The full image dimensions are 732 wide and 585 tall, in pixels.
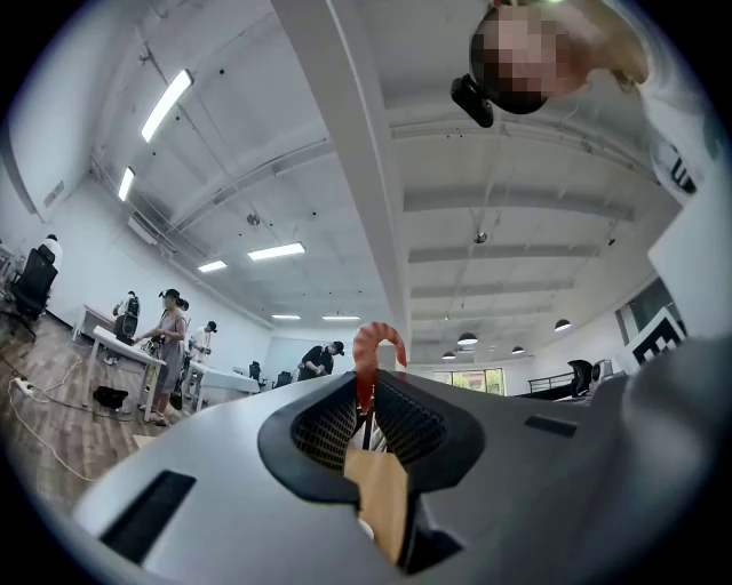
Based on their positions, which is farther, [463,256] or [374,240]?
[463,256]

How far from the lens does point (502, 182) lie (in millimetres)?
2051

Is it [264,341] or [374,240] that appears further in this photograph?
[264,341]

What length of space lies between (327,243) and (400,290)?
228.0cm

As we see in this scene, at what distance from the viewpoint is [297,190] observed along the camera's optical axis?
2.60 meters

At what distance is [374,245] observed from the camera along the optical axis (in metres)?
1.47

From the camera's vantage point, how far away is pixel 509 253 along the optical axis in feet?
10.69

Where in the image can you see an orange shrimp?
(368, 349)

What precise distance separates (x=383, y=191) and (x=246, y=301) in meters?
6.50

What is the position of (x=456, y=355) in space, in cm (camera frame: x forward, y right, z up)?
(678.1, 401.2, -288.6)

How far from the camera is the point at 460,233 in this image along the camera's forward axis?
3.16 metres

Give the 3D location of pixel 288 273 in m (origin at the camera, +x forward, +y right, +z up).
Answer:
(4.857, -2.266, 0.495)

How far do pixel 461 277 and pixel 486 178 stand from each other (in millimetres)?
2650

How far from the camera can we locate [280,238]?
361.9 cm

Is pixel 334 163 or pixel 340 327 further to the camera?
pixel 340 327

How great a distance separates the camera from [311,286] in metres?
5.37

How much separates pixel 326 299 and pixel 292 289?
49.51 inches

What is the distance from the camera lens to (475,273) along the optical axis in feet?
13.47
